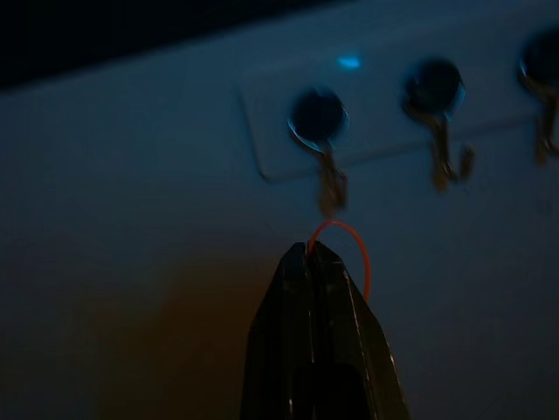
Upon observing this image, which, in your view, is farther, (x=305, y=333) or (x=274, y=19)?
(x=274, y=19)

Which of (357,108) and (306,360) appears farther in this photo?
(357,108)

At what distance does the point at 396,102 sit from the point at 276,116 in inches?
1.85

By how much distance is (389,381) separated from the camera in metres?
0.065

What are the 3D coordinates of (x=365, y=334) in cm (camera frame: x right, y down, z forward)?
(1.7, 2.5, 7.2)

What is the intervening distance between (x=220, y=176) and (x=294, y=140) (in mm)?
33

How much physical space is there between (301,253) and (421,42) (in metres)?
0.096

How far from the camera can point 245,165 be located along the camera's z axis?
140 mm

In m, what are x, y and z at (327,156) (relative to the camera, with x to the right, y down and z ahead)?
(0.018, -0.022, 0.139)

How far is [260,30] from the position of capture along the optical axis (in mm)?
136

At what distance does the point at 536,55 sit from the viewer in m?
0.133

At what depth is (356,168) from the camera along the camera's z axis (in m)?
0.139

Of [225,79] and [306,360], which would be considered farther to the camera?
[225,79]

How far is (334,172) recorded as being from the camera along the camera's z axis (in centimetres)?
14.0

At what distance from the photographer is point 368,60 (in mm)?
135

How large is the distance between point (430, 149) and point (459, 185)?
0.72 inches

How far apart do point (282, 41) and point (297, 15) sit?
0.012 metres

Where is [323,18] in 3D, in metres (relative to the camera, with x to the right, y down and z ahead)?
(0.017, -0.075, 0.135)

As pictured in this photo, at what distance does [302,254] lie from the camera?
0.325 ft

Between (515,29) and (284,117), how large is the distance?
94 mm

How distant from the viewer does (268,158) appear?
139 mm
